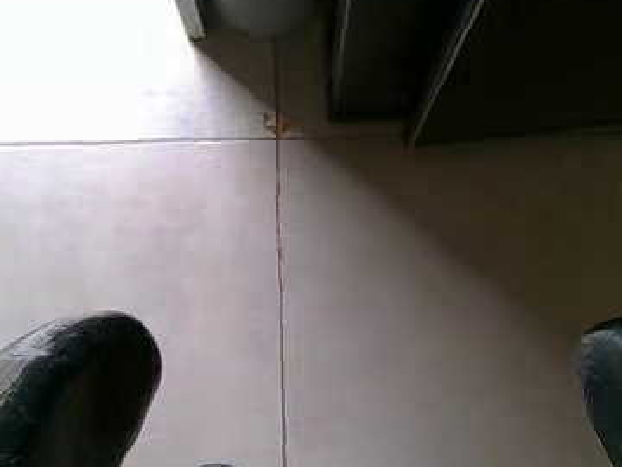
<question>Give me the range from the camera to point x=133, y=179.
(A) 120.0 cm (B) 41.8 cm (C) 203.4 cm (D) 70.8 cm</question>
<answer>D</answer>
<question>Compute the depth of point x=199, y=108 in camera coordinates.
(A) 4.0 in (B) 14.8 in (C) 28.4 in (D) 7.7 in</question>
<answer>C</answer>
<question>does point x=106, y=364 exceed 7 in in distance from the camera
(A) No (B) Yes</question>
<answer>A</answer>
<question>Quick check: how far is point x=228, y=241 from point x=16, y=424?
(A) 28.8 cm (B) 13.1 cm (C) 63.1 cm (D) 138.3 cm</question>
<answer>C</answer>
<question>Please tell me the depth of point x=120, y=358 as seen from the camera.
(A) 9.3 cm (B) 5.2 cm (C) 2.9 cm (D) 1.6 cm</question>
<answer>A</answer>
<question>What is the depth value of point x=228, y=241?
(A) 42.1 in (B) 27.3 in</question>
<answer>B</answer>
